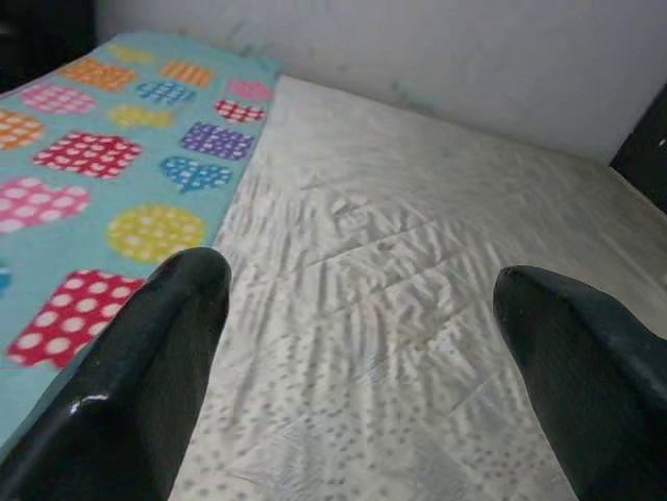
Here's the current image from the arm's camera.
- Has the spot at pixel (392,426) got more than 60 cm of space between it and the camera? Answer yes or no.
= no
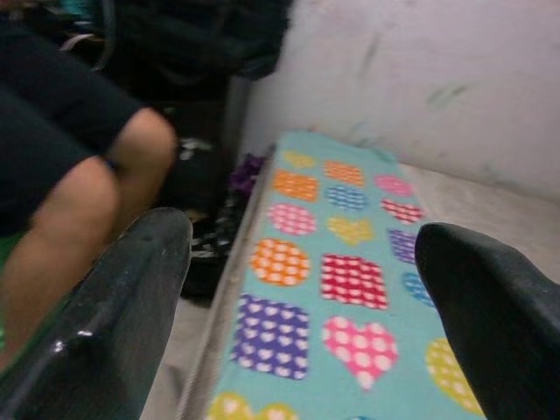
- Has the spot at pixel (333,210) got more than 60 cm of space between it and the camera? Answer yes or no.
= yes
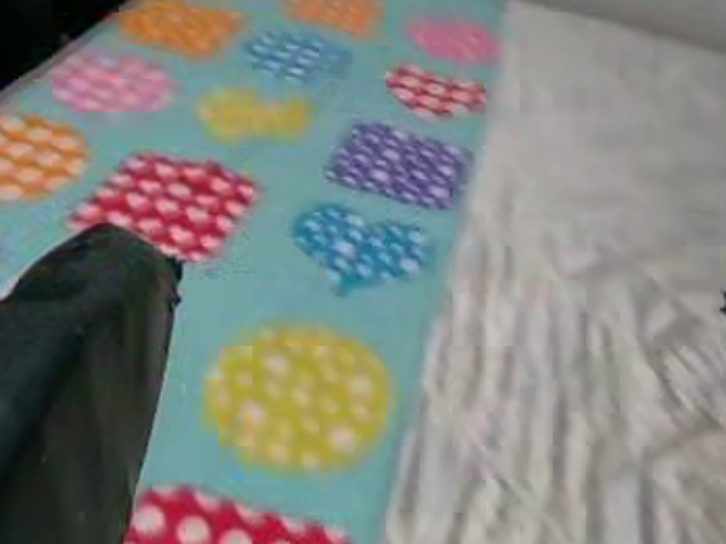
- Has the spot at pixel (190,457) got more than 70 cm of space between it and the camera? Answer yes or no.
= no
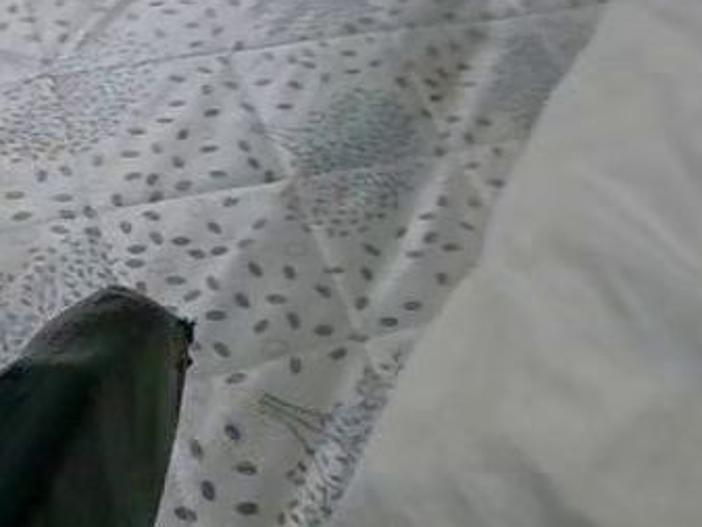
- Has the spot at pixel (213,48) got more than 90 cm of space between it and the camera? Answer yes or no.
= no
